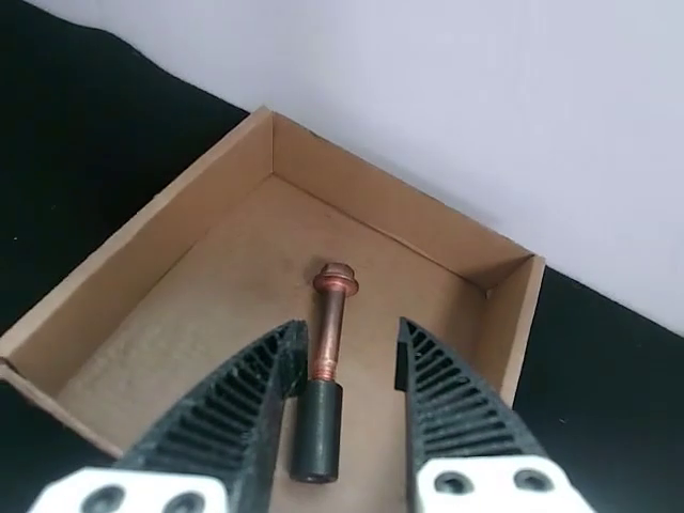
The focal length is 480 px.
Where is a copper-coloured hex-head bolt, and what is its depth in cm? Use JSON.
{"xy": [336, 282], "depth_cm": 21.3}
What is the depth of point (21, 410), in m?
0.174
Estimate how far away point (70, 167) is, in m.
0.231
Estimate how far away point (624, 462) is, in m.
0.215
